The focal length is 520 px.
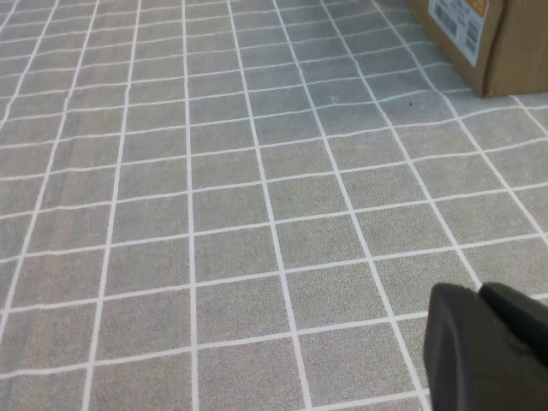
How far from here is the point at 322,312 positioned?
255mm

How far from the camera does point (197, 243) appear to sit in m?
0.296

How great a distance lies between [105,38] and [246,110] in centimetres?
19.9

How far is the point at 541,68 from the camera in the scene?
0.371 meters

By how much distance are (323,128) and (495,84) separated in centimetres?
12.8

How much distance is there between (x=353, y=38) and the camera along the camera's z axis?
468 mm

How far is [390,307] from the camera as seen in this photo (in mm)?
254

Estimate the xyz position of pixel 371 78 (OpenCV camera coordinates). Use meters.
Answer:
(0.080, -0.111, 0.416)

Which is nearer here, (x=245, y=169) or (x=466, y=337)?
(x=466, y=337)

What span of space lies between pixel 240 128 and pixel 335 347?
19.4cm

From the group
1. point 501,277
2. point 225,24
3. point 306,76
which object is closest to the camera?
point 501,277

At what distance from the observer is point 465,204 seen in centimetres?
30.4

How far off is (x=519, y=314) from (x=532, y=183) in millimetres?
254

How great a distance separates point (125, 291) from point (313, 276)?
0.099m

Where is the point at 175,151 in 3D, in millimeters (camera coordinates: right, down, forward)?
(-67, -46, 363)

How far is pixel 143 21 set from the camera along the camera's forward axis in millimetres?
527

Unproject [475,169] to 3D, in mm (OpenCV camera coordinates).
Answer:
(128, -30, 326)

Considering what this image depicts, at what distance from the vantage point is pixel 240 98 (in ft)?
1.339

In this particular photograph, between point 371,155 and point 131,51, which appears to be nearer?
point 371,155

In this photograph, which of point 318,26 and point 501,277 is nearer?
point 501,277

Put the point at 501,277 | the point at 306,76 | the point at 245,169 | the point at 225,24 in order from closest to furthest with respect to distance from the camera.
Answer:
the point at 501,277 < the point at 245,169 < the point at 306,76 < the point at 225,24

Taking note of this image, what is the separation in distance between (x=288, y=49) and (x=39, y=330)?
0.317m

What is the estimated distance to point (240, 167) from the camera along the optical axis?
1.131ft
